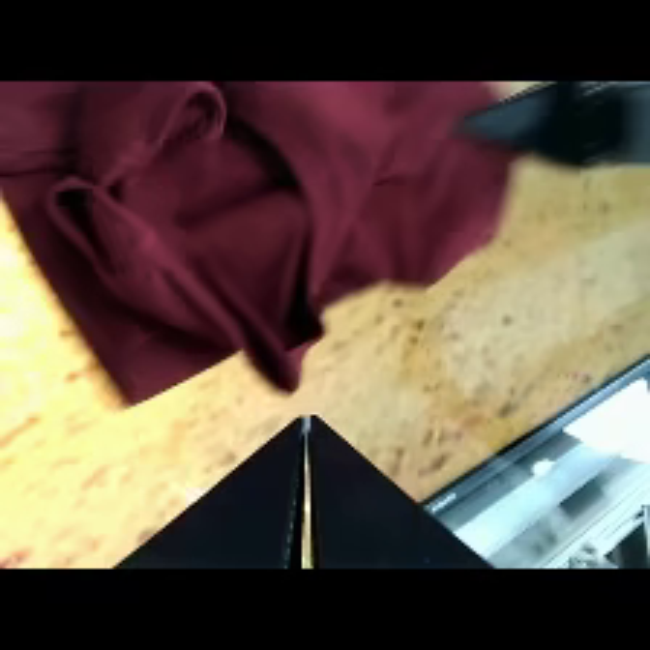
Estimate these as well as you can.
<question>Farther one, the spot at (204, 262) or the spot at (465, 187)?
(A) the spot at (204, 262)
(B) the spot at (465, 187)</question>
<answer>(B) the spot at (465, 187)</answer>
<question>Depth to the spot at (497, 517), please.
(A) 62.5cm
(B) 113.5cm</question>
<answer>(A) 62.5cm</answer>
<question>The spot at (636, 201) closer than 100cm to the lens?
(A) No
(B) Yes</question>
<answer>(B) Yes</answer>
